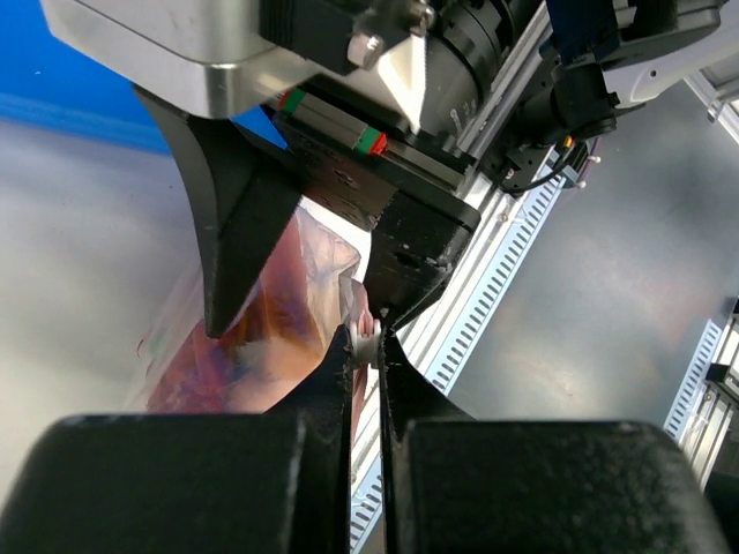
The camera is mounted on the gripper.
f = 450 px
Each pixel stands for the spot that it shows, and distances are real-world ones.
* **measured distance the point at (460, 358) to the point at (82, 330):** 389 mm.
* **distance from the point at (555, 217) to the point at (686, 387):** 340 mm.
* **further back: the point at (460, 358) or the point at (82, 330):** The point at (460, 358).
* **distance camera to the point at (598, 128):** 474 mm.
